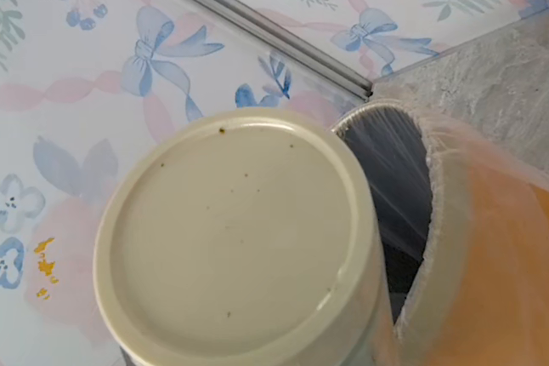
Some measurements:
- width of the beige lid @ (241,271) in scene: 74 millimeters
